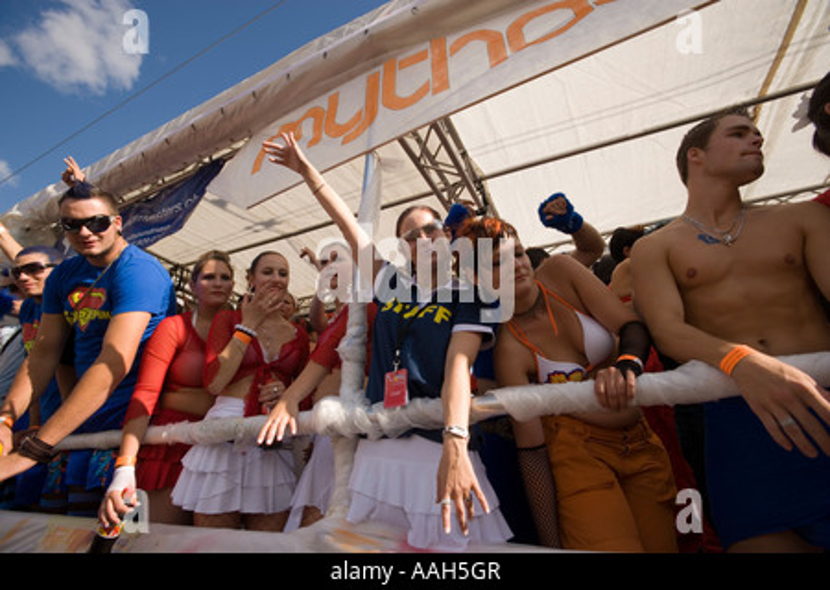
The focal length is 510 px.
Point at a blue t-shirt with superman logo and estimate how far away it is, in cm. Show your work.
Location: (100, 306)
Endpoints: (98, 430), (128, 246)
Size in the image = √((128 − 98)² + (430 − 246)²) = 186 px
Real size ≈ 55.9 cm
Depth = focal length × real size / size in the image = 510 × 55.9 / 186 = 153.3 cm
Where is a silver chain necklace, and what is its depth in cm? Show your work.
Location: (712, 233)
Endpoints: (681, 218), (742, 229)
Size in the image = √((742 − 681)² + (229 − 218)²) = 62 px
Real size ≈ 13.8 cm
Depth = focal length × real size / size in the image = 510 × 13.8 / 62 = 113.5 cm
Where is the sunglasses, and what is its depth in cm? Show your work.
Location: (87, 224)
Endpoints: (61, 225), (117, 216)
Size in the image = √((117 − 61)² + (225 − 216)²) = 57 px
Real size ≈ 16.9 cm
Depth = focal length × real size / size in the image = 510 × 16.9 / 57 = 151.2 cm
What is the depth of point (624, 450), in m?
1.173
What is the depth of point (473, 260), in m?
1.224
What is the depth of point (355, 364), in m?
1.215
